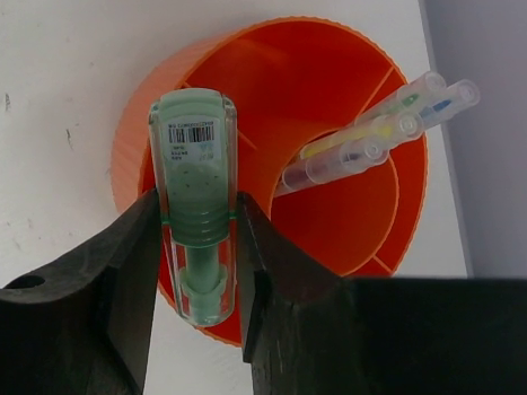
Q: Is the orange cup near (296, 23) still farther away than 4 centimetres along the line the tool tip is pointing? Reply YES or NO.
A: YES.
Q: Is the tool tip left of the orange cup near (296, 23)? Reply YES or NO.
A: YES.
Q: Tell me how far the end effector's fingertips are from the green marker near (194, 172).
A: 18 millimetres.
